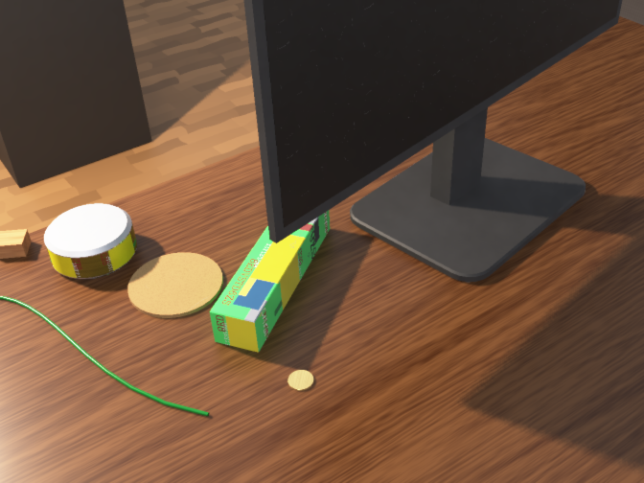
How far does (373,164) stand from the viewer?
66.7cm

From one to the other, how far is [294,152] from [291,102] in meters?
0.042

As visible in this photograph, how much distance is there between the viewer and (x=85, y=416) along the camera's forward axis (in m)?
0.632

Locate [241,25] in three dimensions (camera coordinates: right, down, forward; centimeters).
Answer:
(-28.6, -77.3, 281.2)

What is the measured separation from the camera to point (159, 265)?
0.771 meters

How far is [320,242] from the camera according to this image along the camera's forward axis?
31.07 inches

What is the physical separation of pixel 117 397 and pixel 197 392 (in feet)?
0.217

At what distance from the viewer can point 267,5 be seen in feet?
1.657

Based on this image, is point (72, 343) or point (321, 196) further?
point (72, 343)

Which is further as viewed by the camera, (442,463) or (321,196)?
(321,196)

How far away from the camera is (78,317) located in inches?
28.48

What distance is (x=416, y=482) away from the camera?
57.1 centimetres

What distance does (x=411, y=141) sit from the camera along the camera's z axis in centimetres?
69.6

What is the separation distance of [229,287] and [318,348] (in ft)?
0.310

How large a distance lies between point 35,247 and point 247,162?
10.02 inches

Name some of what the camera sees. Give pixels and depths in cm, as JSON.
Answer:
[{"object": "coin", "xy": [301, 379], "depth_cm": 65.0}, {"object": "box", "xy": [264, 286], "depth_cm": 69.0}, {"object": "block", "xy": [11, 243], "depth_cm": 78.9}]

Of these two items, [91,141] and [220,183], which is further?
[91,141]

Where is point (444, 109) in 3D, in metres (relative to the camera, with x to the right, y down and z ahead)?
(0.111, -0.120, 0.713)
